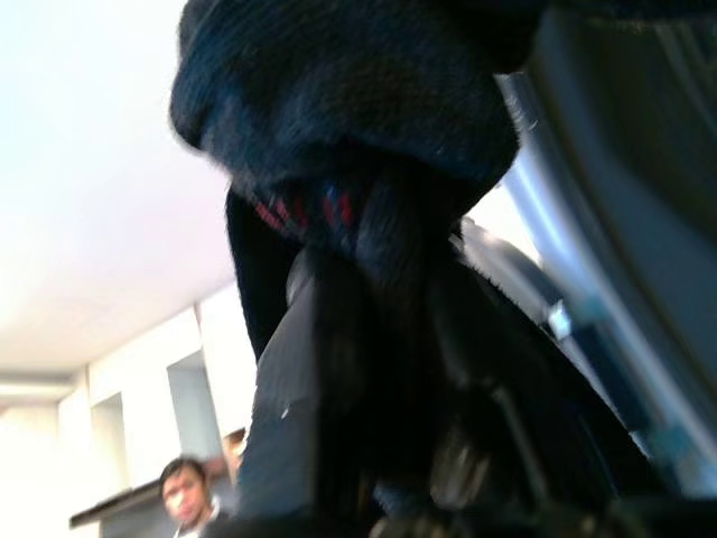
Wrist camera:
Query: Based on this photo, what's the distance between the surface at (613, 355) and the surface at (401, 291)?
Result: 24.9 centimetres
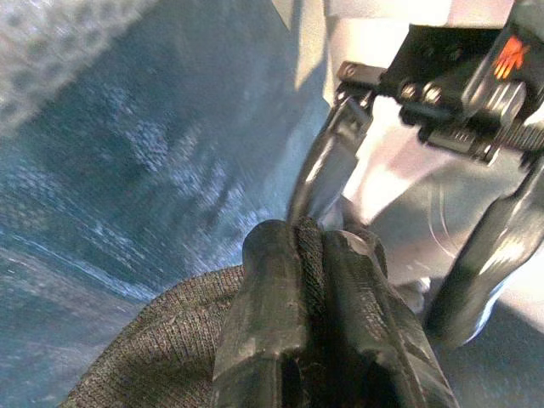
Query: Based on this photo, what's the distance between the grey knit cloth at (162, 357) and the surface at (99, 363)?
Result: 1.6 centimetres
